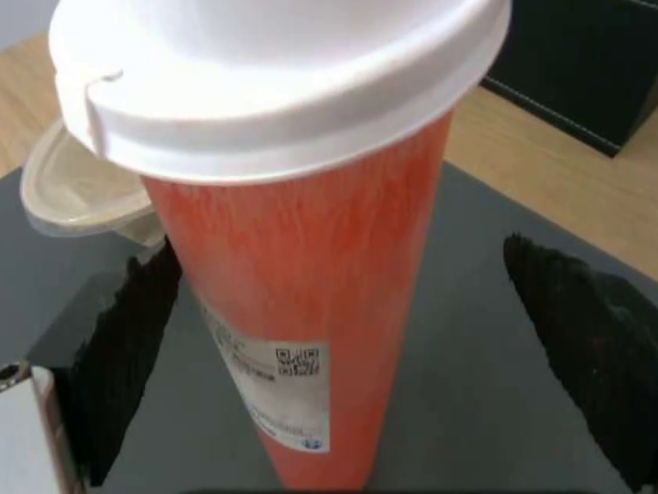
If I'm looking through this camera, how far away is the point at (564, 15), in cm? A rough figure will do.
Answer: Seen from the camera, the point at (564, 15) lies at a depth of 30 cm.
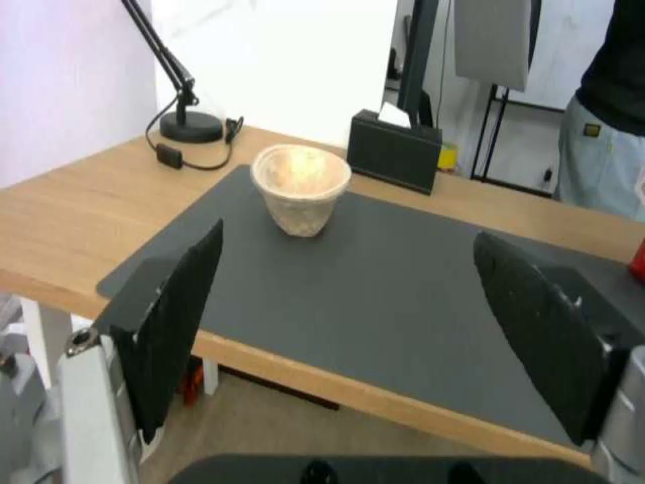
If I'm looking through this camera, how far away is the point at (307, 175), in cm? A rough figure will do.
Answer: Seen from the camera, the point at (307, 175) lies at a depth of 57 cm.
